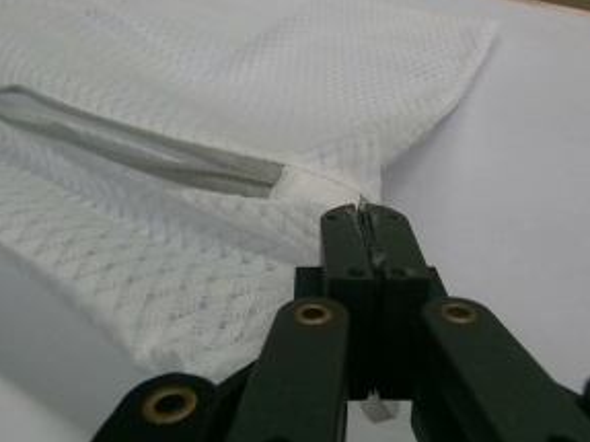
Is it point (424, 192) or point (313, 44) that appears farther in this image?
point (313, 44)

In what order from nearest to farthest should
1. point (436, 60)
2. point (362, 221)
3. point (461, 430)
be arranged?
point (461, 430), point (362, 221), point (436, 60)

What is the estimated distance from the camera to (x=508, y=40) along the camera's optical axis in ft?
1.089

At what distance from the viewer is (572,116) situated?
0.851 ft

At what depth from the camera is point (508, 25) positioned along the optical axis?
352 millimetres

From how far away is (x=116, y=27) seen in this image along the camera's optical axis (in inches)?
12.94

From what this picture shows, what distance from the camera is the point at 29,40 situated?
313 millimetres

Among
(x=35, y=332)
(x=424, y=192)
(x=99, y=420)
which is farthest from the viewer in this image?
(x=424, y=192)

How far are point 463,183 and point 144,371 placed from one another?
6.54 inches

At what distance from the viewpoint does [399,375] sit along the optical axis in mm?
79

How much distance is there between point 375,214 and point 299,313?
4.3cm

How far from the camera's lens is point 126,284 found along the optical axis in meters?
0.164

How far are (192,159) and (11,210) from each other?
80mm

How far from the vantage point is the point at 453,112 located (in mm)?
262

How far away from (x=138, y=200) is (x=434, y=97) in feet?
0.590

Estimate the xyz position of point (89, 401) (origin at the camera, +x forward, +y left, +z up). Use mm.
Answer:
(150, 67, -59)

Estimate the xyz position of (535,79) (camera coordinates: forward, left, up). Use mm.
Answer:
(291, -163, 96)

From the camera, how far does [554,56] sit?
31.4cm

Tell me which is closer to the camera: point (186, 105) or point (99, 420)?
point (99, 420)

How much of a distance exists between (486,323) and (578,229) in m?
0.163

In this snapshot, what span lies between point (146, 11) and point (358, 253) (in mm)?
336

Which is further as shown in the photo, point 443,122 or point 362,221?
point 443,122

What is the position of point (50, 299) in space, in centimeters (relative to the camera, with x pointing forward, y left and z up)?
(17.7, 9.3, -3.0)
